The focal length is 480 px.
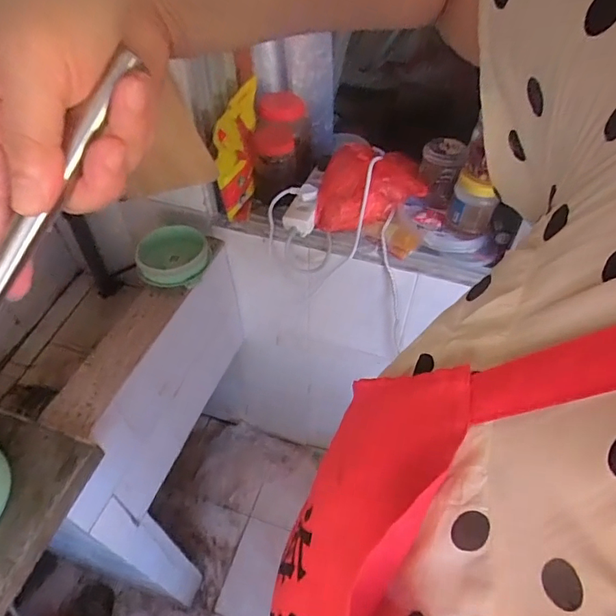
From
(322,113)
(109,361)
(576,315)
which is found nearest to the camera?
(576,315)

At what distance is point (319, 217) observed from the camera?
2.806ft

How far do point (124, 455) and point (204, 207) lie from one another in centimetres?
45.5

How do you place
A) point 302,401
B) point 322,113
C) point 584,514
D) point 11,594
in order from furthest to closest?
point 302,401
point 322,113
point 11,594
point 584,514

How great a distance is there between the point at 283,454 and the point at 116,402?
850mm

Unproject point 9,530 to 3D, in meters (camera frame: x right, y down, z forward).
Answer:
(-0.355, 0.265, 0.568)

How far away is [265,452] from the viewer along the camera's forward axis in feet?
4.892

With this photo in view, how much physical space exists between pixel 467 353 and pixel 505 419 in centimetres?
4.5

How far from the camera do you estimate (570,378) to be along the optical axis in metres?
0.193

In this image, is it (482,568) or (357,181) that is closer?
(482,568)

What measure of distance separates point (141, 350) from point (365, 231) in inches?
17.51

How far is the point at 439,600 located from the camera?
0.703ft

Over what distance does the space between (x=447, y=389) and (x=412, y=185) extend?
2.166 ft

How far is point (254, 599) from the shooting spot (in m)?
1.280

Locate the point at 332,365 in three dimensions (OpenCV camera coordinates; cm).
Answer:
(5.9, 13.5, 112.7)

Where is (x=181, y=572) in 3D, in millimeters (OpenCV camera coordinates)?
(-284, 592, 1068)

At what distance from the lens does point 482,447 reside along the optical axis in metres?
0.218

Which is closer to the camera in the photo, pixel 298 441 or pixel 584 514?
pixel 584 514

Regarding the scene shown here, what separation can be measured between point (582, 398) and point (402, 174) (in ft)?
2.344

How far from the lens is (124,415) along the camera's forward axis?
74.6 centimetres

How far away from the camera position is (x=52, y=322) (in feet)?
3.616

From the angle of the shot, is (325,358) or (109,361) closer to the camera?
(109,361)

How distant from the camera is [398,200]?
2.826 ft
